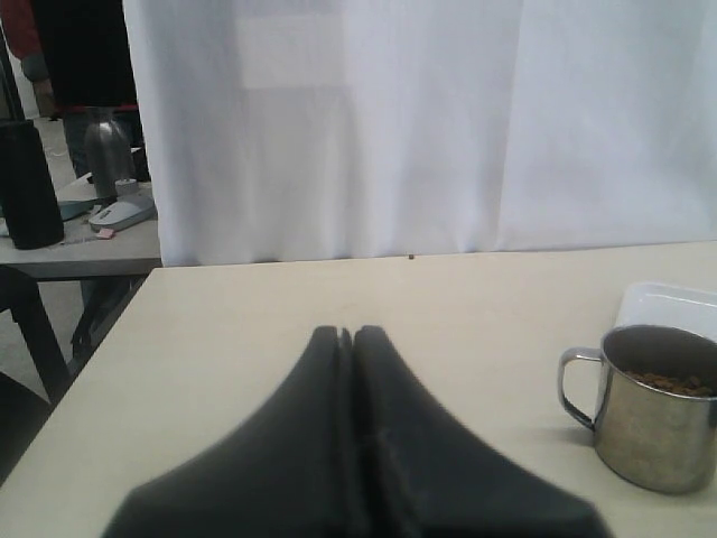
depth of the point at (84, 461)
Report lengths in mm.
I'd say 390 millimeters.

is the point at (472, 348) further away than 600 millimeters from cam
nope

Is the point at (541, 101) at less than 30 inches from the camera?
yep

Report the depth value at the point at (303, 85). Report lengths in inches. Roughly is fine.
23 inches or so.

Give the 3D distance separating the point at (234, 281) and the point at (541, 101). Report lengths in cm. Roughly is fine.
Around 40 centimeters.

